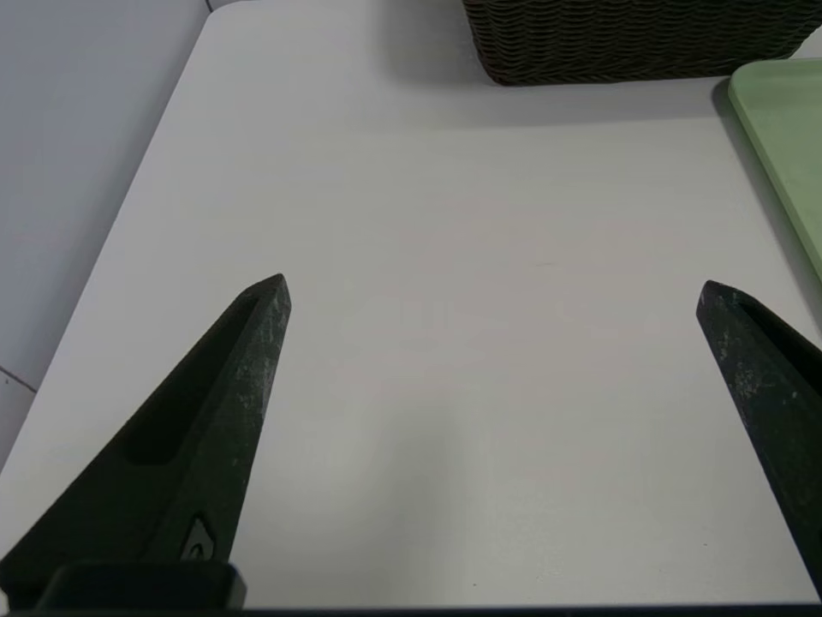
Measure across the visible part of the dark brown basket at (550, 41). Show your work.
Real span ≈ 23.4 cm
Opposite edges: (474, 42), (801, 42)
Apparent span = 801 - 474 = 327 px
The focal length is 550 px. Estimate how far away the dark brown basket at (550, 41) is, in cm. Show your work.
Depth = focal length · real span / apparent span = 550 · 23.4 / 327 = 39.4 cm
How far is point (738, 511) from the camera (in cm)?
23.9
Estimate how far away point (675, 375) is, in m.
0.28
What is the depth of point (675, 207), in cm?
34.2
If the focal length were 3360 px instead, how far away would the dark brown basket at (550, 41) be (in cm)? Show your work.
Depth = focal length · real span / apparent span = 3360 · 23.4 / 327 = 240.4 cm
